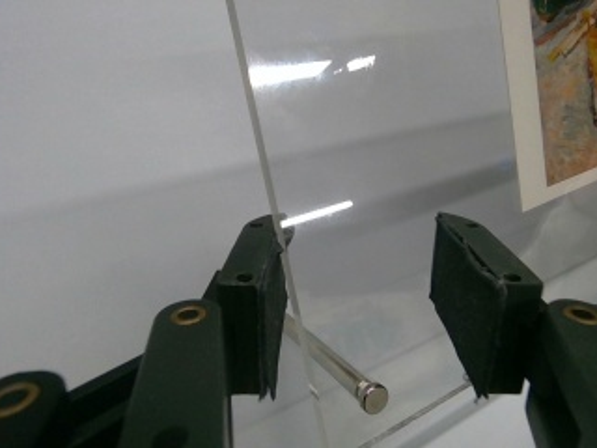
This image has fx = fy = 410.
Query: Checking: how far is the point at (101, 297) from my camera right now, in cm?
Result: The camera is 15.8 cm from the point at (101, 297).
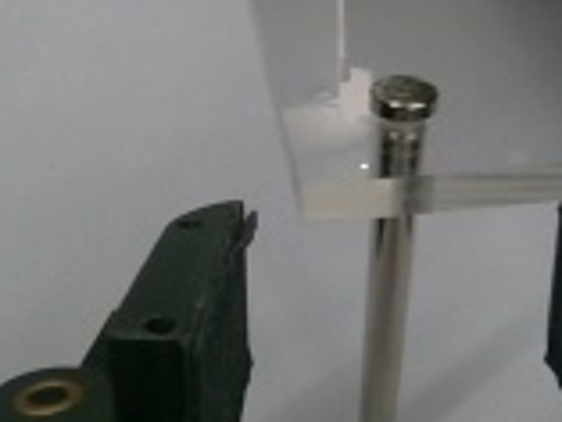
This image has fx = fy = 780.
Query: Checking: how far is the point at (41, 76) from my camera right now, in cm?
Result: The camera is 19.4 cm from the point at (41, 76).
